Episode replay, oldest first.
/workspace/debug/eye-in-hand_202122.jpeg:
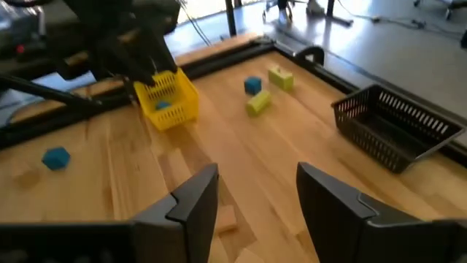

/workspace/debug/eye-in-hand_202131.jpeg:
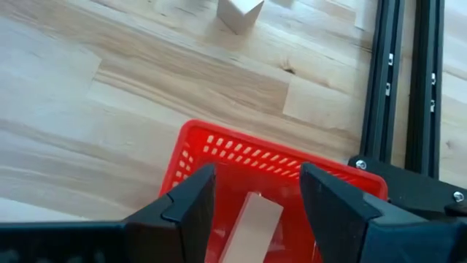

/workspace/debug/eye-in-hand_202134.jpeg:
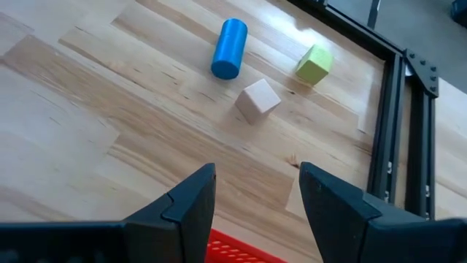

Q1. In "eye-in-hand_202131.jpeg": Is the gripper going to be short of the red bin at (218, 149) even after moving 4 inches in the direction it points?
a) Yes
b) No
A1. b

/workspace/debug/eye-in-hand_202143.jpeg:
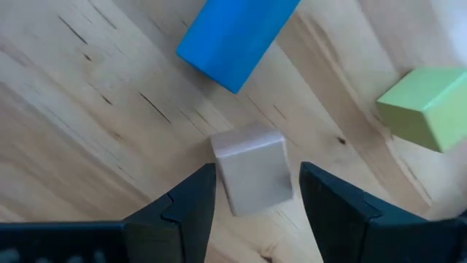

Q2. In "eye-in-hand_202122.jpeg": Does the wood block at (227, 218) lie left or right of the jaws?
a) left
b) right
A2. a

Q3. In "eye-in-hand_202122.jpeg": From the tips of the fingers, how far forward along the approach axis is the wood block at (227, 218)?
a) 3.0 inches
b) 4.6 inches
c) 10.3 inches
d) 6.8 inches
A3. d

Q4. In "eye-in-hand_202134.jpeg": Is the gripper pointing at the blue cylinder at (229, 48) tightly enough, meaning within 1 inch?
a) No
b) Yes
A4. a

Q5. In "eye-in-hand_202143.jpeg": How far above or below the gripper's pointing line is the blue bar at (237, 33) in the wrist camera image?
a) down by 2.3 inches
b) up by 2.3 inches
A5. b

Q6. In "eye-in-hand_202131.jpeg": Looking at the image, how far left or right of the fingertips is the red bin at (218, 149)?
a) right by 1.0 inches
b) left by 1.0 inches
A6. b

